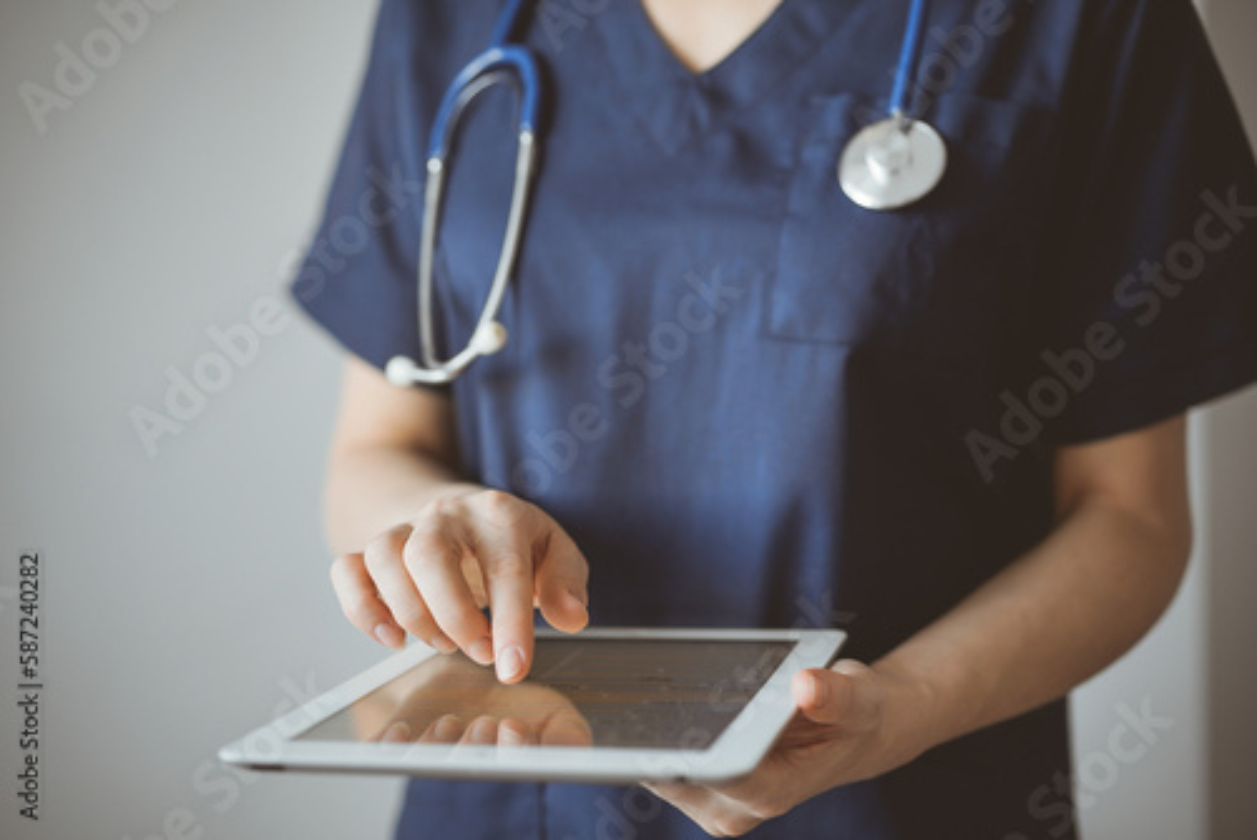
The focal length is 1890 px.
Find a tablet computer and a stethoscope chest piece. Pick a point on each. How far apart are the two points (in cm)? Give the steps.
Tablet computer: pixel (556, 710), depth ≈ 69.2 cm
Stethoscope chest piece: pixel (893, 164), depth ≈ 81.9 cm
Offset in the image plane ≈ 25.9 cm
Depth offset = 81.9 - 69.2 = 12.7 cm
Distance = sqrt(offset in the image plane^2 + depth offset^2) = sqrt(25.9^2 + 12.7^2) = 28.8 cm
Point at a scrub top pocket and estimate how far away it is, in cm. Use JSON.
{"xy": [918, 242], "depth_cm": 81.9}
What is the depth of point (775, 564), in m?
0.839
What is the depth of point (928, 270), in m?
0.818
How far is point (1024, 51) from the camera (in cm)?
84.6
